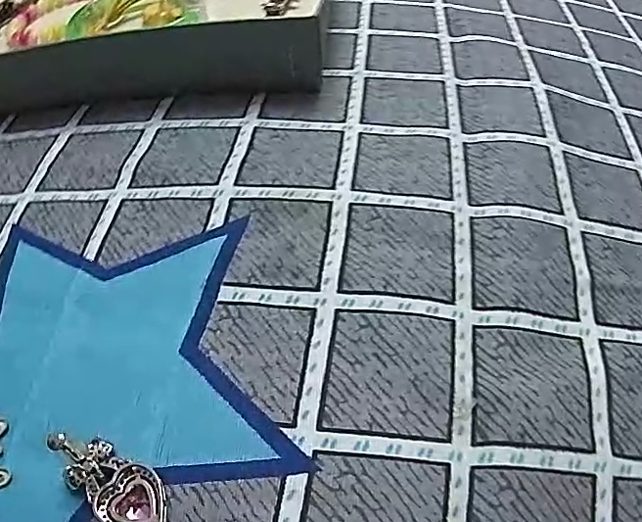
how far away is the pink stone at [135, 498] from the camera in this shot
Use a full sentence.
From the viewpoint of this photo, the pink stone at [135, 498] is 13.0 centimetres away.
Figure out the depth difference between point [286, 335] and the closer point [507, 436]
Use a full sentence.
The depth of point [286, 335] exceeds that of point [507, 436] by 2.2 centimetres.
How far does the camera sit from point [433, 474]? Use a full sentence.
In this image, the depth of point [433, 474] is roughly 13.7 centimetres.
